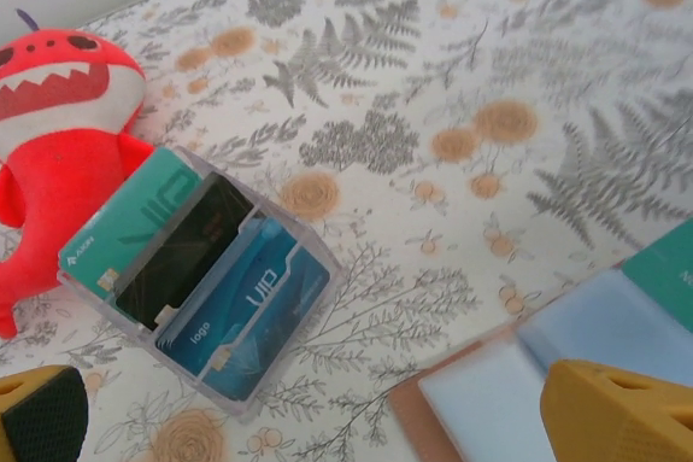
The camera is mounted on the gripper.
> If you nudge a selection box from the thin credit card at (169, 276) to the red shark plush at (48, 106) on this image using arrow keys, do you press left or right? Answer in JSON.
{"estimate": "left"}
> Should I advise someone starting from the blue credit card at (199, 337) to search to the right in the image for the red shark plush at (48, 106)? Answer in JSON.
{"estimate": "no"}
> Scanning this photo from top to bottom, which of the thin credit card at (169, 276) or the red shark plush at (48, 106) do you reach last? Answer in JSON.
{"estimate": "the thin credit card"}
